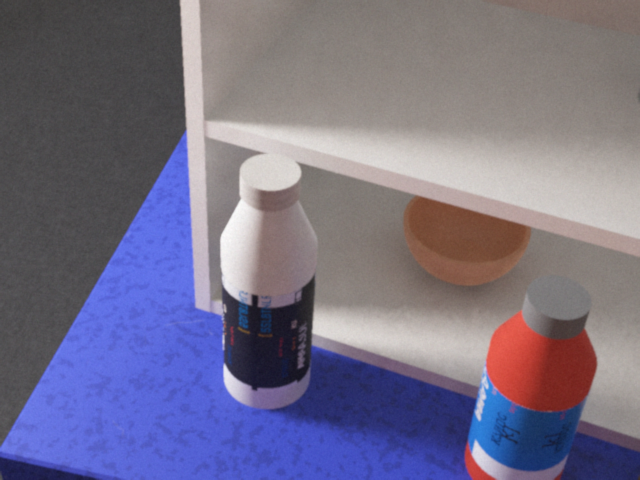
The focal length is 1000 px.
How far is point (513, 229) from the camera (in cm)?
65.0
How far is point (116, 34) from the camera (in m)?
2.393
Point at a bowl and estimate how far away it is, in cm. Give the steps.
Position in the image: (462, 241)
Edge pixels: (404, 230), (517, 262)
Size in the image = √((517 - 404)² + (262 - 230)²) = 117 px
Real size ≈ 7.2 cm
Distance from the camera = focal length × real size / size in the image = 1000 × 7.2 / 117 = 61.5 cm
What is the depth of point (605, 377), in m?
0.586
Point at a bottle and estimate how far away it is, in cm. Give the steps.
Position in the image: (268, 286)
Edge pixels: (222, 281), (315, 281)
Size in the image = 315 - 222 = 93 px
Real size ≈ 4.9 cm
Distance from the camera = focal length × real size / size in the image = 1000 × 4.9 / 93 = 52.7 cm
